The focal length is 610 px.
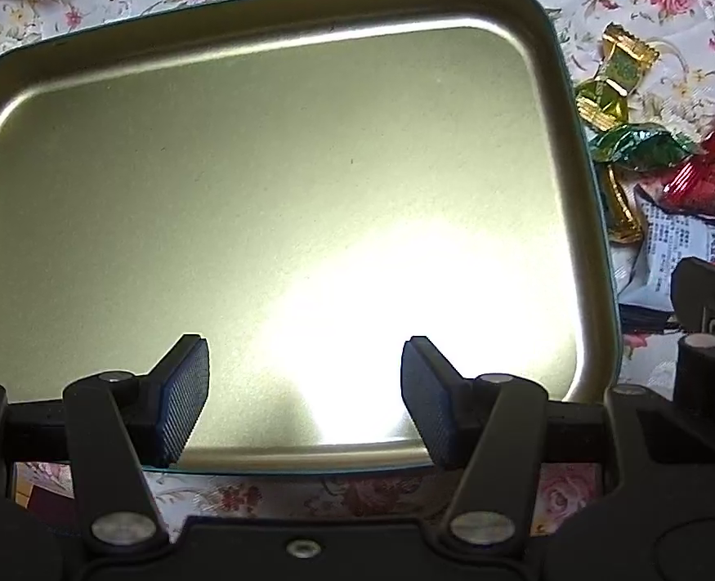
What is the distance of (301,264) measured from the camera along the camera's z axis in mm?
262

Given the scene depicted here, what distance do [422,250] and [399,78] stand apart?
8.4 centimetres

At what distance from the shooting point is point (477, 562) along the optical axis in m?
0.061

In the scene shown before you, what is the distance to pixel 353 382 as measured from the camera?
25.0 centimetres

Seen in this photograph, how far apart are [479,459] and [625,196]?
7.67 inches

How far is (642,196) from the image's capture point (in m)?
0.235

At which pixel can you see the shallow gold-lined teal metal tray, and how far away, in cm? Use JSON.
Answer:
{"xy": [268, 198], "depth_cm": 27.0}

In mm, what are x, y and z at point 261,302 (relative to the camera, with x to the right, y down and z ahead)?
(-41, 6, 261)

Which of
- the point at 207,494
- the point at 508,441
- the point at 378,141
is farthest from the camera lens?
the point at 378,141

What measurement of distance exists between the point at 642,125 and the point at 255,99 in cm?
18.3

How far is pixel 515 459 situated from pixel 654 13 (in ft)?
0.939

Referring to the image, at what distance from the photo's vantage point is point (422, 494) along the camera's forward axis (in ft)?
0.781

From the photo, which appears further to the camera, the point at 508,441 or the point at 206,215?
the point at 206,215

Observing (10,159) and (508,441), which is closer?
(508,441)

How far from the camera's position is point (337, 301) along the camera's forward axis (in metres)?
0.258

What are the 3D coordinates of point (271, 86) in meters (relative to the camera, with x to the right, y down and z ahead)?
(-0.041, -0.098, 0.280)

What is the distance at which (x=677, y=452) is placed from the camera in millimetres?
85

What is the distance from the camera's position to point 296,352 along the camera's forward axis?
0.838ft
